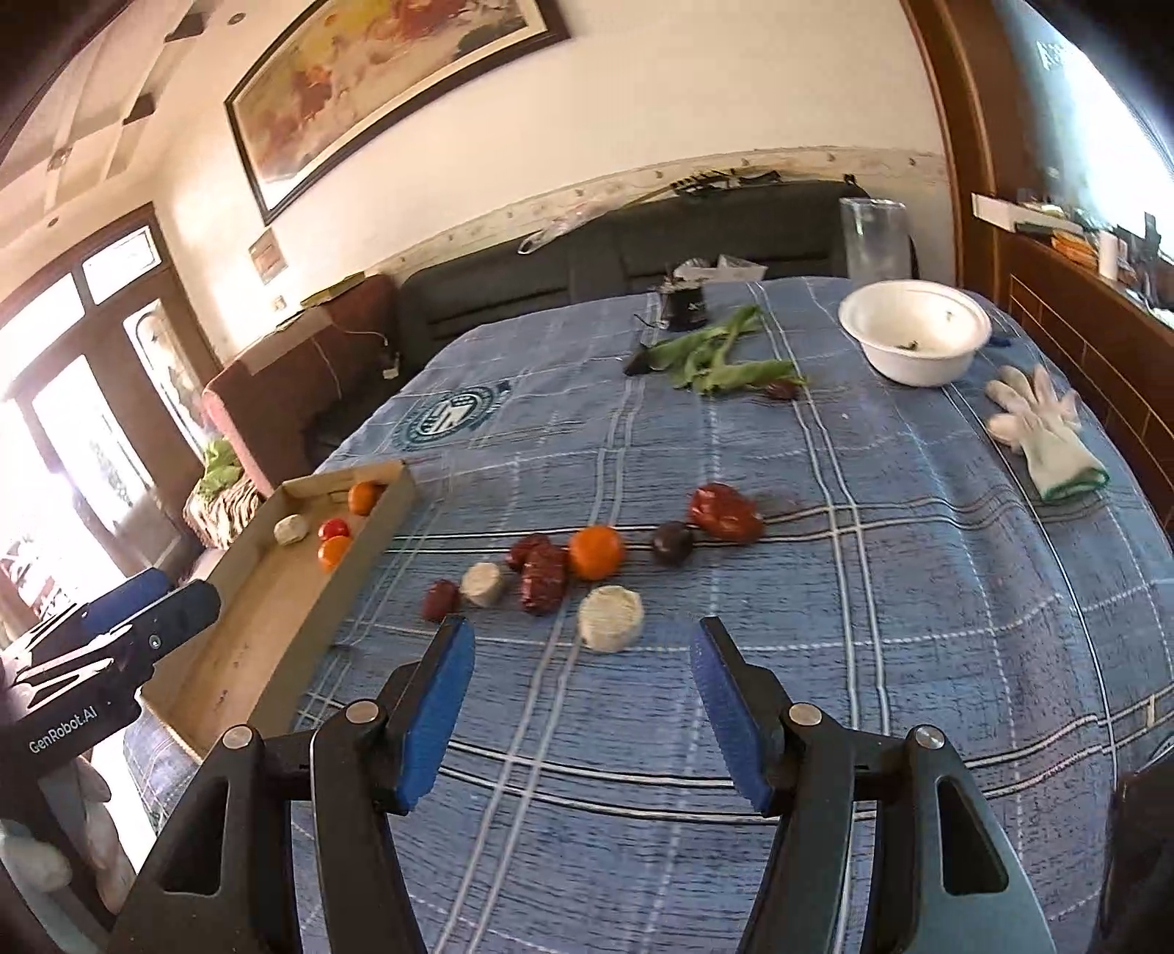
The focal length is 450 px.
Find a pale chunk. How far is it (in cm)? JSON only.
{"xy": [610, 616], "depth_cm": 21.5}
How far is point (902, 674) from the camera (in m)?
0.16
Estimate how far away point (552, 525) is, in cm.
31.1
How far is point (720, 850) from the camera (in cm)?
13.1
